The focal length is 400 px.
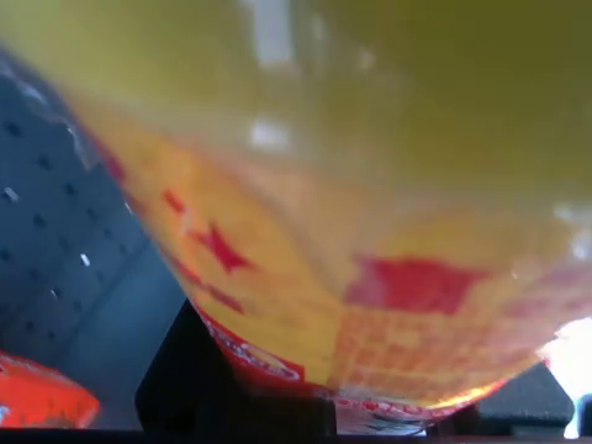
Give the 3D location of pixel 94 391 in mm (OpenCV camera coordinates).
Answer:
(-131, 110, 258)

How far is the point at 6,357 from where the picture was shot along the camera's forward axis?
182 mm

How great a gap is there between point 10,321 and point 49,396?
5.8cm

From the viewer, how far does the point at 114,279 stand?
0.296 m

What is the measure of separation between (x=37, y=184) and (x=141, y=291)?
107mm

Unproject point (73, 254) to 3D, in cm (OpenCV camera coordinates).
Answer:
(-14.3, 2.1, 25.6)

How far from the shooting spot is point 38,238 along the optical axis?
23.1 centimetres

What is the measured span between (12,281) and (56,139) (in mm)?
83

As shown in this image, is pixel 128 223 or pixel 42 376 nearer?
pixel 42 376

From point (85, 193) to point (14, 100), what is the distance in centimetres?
7.0

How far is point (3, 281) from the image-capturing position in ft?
0.712

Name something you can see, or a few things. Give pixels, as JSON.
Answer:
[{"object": "can", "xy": [397, 234]}]

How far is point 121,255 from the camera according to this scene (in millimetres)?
298

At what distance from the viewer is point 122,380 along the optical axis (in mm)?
262

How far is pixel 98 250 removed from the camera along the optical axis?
0.904 ft

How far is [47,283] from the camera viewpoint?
0.802 feet
